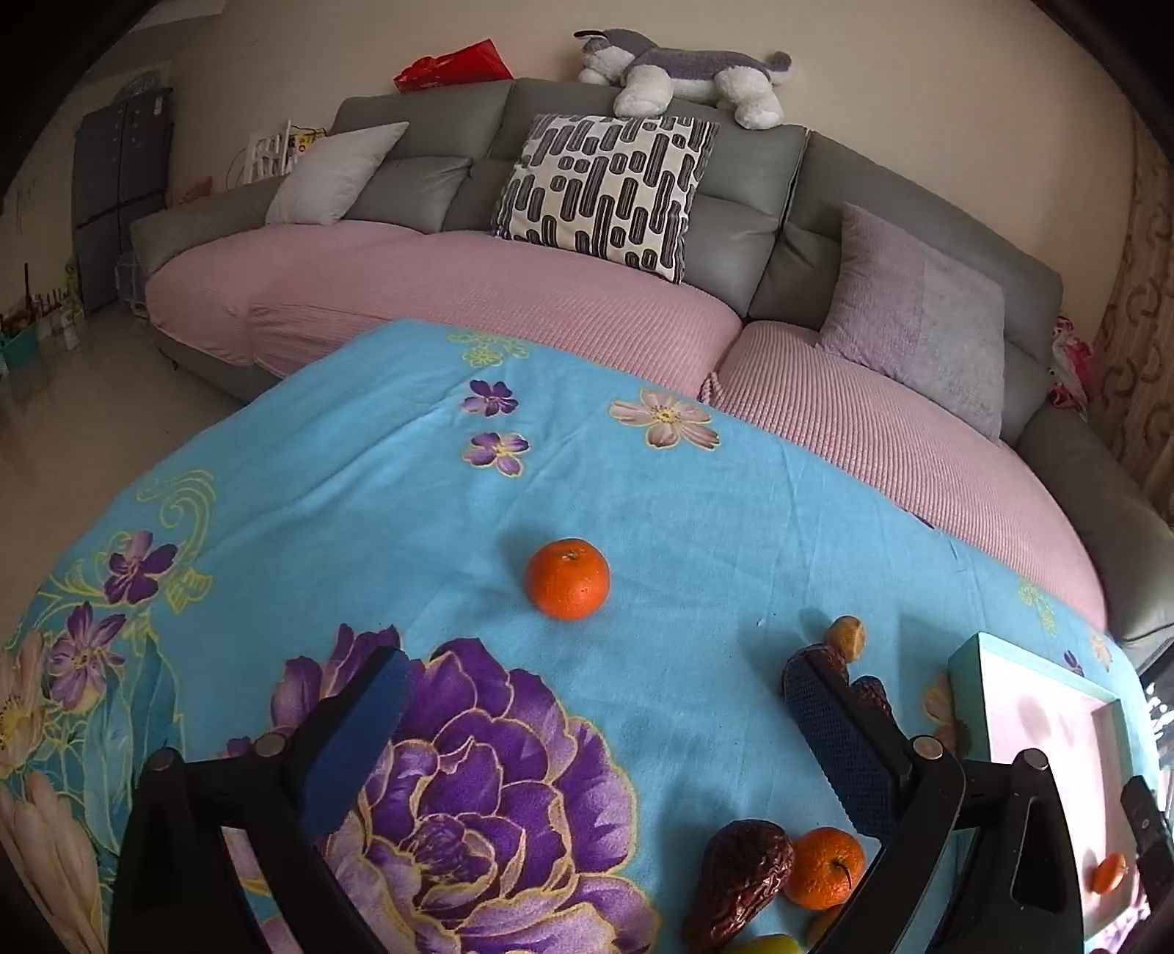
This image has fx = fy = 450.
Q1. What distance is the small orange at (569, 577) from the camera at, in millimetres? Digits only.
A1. 194

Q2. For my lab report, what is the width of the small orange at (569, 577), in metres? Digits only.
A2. 0.038

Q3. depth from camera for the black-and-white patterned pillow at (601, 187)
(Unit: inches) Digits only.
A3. 25.7

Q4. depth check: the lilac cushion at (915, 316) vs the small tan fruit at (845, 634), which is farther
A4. lilac cushion

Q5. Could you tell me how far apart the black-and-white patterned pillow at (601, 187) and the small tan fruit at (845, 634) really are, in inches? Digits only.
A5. 31.5

